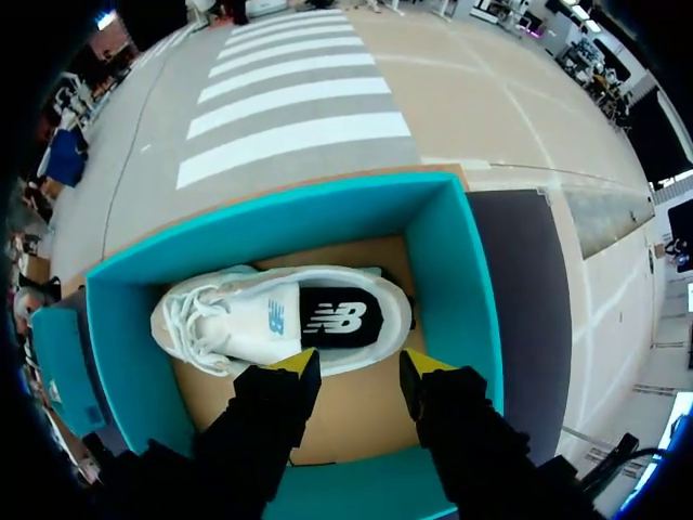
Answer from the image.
Looking at point 275,195 and point 366,403, the camera sits closer to point 275,195.
The depth at point 364,237 is 26 cm.
Point 539,294 appears at a camera distance of 29 cm.
Seen from the camera, point 328,246 lies further off than point 445,260 by about 8 cm.
In this image, the depth of point 512,345 is roughly 27 cm.
